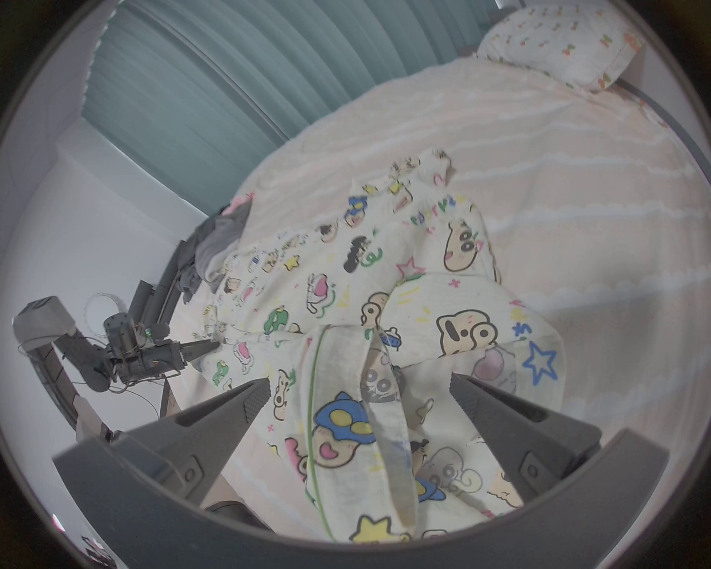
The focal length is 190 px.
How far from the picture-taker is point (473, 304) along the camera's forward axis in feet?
0.38

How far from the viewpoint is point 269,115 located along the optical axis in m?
1.05

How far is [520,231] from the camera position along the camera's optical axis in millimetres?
130

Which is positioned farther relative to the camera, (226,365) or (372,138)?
(372,138)

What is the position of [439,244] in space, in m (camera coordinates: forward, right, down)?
(0.164, 0.077, -0.036)

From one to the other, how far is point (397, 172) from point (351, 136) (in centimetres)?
33.0

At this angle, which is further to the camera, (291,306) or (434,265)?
(291,306)

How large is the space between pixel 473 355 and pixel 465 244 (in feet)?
0.29

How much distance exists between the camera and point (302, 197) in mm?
392

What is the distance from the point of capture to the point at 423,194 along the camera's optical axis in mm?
164

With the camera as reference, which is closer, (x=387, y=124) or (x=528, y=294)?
(x=528, y=294)

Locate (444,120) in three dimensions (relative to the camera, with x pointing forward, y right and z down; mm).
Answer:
(260, 160, -295)

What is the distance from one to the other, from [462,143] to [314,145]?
1.956 ft

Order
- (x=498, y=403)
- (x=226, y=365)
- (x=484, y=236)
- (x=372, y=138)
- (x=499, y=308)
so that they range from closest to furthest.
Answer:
(x=498, y=403) → (x=499, y=308) → (x=484, y=236) → (x=226, y=365) → (x=372, y=138)

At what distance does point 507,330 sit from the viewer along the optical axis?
0.10m

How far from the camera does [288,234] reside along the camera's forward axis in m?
0.32

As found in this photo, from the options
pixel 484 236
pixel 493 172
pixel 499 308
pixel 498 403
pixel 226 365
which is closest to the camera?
pixel 498 403

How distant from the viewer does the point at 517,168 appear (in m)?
0.15

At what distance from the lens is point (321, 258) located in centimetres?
24.4

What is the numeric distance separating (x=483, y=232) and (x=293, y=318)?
0.22m

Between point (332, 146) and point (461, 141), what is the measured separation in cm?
39.0

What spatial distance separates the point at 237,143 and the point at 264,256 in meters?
1.67

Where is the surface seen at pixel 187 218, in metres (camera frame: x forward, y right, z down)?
(1.830, -2.070, -0.814)
